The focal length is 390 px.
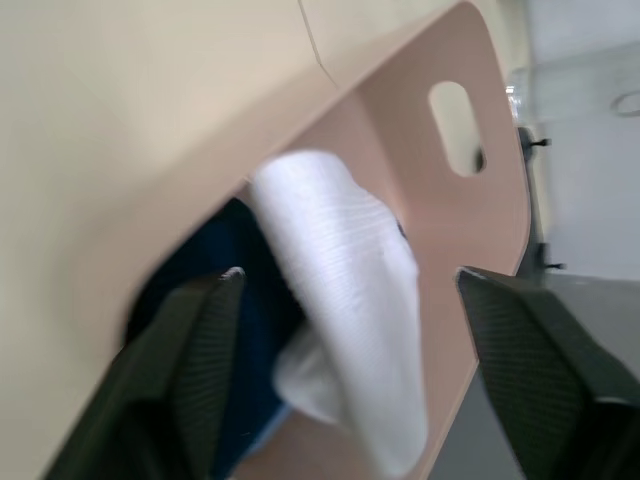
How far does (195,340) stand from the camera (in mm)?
65

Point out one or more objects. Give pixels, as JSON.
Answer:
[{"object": "navy sock", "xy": [262, 318]}]

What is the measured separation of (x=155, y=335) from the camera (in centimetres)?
6.4

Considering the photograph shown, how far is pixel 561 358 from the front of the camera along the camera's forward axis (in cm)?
6.2

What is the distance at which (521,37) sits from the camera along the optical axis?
1.835 ft

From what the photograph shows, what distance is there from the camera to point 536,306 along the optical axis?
0.07 meters

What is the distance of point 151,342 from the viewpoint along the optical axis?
0.06 metres

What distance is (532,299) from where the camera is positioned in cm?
7.2
